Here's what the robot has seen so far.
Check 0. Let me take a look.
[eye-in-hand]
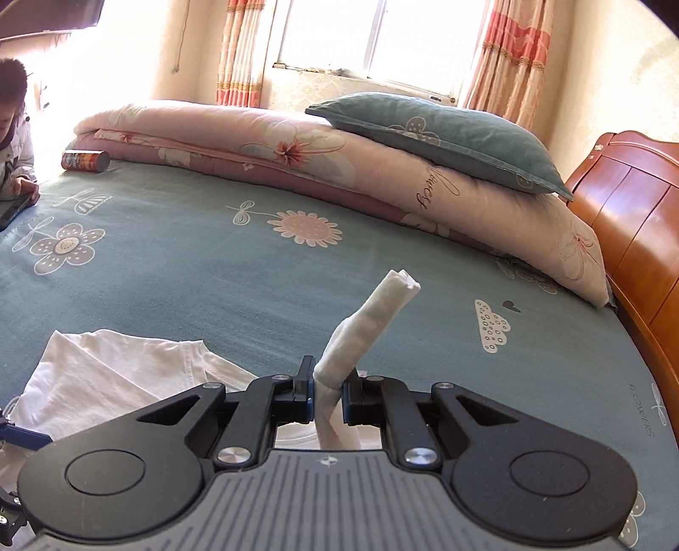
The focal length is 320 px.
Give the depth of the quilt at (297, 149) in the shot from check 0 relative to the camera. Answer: 692 mm
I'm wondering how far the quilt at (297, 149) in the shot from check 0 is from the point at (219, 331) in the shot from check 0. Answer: 510 mm
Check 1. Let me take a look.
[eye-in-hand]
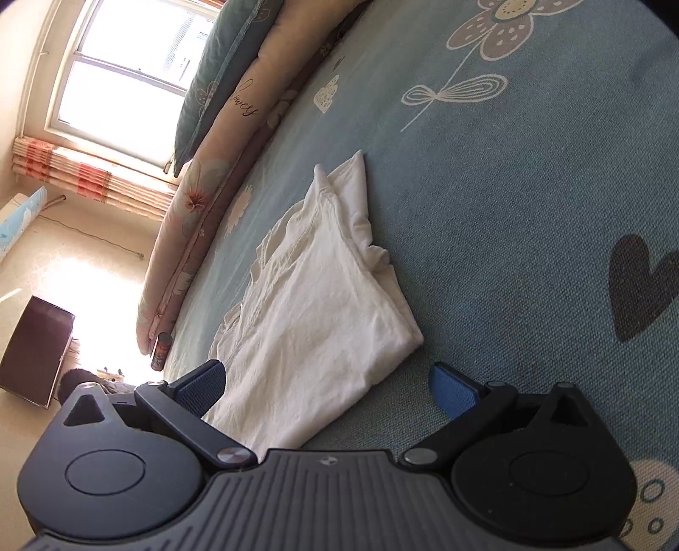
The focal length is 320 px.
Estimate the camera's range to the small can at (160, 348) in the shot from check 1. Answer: 1135 mm
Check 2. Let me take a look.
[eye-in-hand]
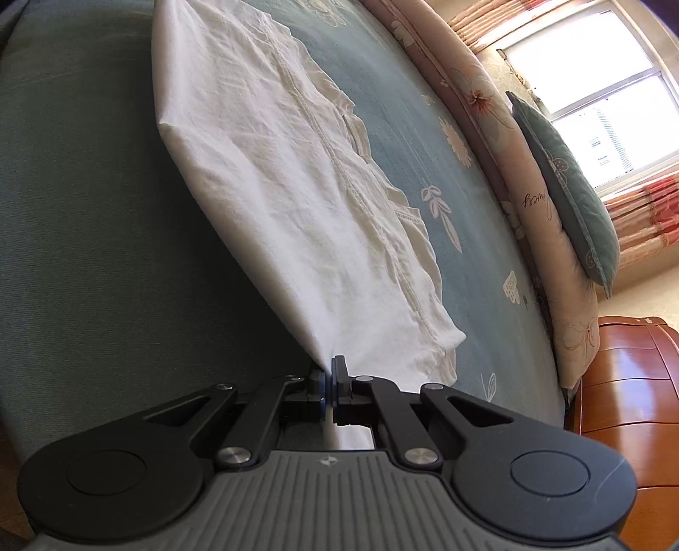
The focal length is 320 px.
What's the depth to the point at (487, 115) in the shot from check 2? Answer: 728 mm
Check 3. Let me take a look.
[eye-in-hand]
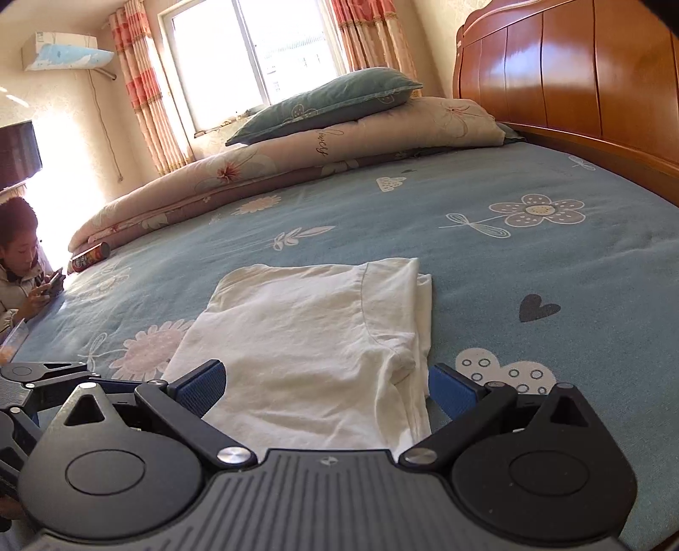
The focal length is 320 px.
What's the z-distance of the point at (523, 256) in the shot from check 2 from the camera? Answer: 805 mm
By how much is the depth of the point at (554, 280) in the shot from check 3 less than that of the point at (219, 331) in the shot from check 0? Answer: 110 mm
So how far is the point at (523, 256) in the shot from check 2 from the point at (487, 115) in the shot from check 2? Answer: 428 mm
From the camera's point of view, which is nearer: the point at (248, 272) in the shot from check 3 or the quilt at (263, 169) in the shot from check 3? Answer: The point at (248, 272) in the shot from check 3
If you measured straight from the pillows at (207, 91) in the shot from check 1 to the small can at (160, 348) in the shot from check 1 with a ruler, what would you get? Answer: 966 mm
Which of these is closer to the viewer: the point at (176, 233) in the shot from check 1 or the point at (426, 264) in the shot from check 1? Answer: The point at (426, 264) in the shot from check 1
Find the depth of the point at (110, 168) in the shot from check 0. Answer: 754 mm
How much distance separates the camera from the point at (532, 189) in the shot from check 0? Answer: 645 mm
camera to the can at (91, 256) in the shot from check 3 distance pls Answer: 995 mm
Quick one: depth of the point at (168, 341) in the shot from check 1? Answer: 1134 mm
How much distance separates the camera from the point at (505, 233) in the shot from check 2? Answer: 722 mm
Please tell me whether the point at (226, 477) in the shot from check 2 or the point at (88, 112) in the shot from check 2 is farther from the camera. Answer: The point at (88, 112) in the shot from check 2
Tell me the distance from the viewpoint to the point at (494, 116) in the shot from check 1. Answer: 153 mm
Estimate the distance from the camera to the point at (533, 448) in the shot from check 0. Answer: 52 mm
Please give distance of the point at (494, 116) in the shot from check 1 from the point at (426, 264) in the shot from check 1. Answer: 105 mm
